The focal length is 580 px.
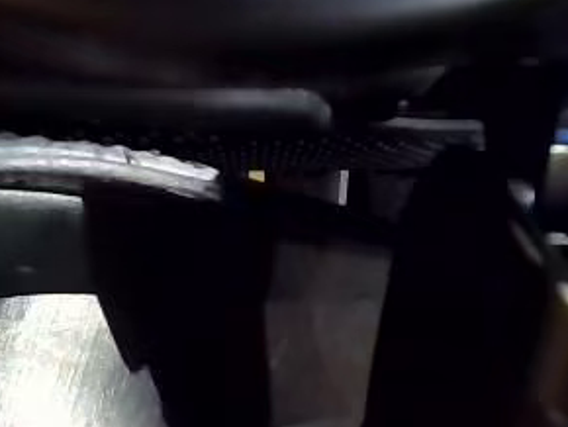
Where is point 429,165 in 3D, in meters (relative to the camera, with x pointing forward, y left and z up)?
(0.064, -0.015, 0.005)

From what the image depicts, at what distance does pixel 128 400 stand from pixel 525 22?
0.074m

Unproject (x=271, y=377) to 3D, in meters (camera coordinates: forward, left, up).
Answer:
(0.093, 0.002, -0.027)

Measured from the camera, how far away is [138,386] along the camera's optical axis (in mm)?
89

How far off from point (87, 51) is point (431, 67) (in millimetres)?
31

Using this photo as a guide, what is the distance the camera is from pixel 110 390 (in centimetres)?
8.7

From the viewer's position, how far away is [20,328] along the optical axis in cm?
8.0

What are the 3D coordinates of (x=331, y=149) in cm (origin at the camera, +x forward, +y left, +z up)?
(7.3, -0.6, 0.8)

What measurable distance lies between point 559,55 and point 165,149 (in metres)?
0.043

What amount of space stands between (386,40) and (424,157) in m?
0.023

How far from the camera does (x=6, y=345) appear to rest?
8.0 cm

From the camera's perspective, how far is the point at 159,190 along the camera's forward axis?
7.9 cm

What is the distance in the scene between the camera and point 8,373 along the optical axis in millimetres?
80

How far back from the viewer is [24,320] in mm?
80

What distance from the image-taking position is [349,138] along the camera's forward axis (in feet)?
0.228

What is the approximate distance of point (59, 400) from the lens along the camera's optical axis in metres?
0.084

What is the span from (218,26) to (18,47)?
0.063 feet
